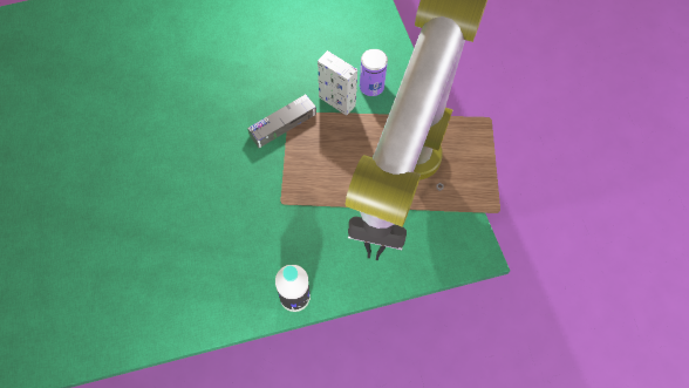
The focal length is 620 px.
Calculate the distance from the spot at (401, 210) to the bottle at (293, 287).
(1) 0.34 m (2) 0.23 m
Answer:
1
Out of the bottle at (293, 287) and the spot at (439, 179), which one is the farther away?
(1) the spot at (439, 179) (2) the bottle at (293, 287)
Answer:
1
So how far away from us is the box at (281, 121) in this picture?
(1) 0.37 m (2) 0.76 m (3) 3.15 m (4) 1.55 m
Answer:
4
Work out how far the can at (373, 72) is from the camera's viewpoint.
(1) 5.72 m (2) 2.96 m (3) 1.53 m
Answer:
3
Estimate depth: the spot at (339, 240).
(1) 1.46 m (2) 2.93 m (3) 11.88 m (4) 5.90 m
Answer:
1
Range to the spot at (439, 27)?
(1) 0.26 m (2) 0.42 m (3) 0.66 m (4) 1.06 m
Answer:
4
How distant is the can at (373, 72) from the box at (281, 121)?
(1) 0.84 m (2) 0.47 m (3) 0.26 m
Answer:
3
